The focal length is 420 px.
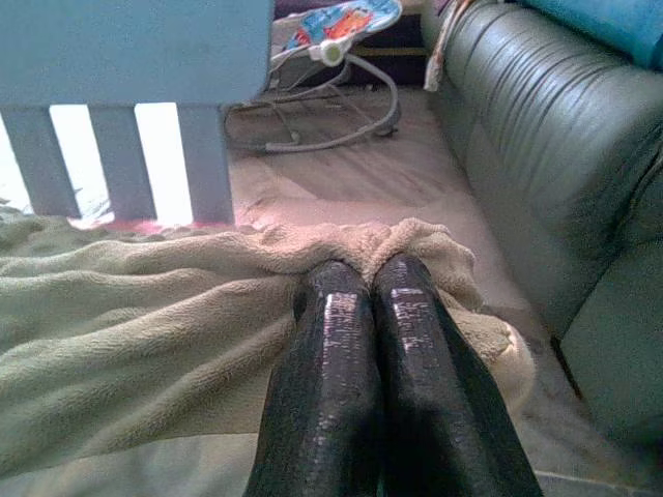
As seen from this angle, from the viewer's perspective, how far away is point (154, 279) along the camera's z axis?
4.99 inches

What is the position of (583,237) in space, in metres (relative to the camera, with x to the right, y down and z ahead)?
(0.330, -0.007, 0.559)

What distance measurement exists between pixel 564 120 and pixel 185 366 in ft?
1.997

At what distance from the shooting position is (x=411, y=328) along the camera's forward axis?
6.6 cm

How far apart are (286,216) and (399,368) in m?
1.006

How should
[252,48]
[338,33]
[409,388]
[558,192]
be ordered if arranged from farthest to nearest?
[338,33], [558,192], [252,48], [409,388]

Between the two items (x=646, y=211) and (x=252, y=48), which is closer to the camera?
(x=252, y=48)

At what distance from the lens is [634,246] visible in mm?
519

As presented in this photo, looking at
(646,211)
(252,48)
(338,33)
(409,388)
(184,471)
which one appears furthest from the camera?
(338,33)

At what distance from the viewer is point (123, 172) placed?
465 millimetres

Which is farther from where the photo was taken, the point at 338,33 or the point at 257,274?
the point at 338,33

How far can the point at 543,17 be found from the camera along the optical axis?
78.8cm

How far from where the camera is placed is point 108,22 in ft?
1.320

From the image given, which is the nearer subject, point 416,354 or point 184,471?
point 416,354

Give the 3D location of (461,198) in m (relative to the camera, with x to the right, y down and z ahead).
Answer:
(0.336, -0.117, 1.112)

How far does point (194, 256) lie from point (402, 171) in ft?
3.761

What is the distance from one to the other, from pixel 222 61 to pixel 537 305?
2.148 feet

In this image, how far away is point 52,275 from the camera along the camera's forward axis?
13.9 cm

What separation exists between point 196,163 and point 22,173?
0.191m

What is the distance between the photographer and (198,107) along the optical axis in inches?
17.37

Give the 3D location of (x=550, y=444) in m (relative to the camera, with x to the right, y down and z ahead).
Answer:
(0.321, 0.298, 0.627)

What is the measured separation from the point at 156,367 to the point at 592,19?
78.1 centimetres

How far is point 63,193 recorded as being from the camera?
18.88 inches
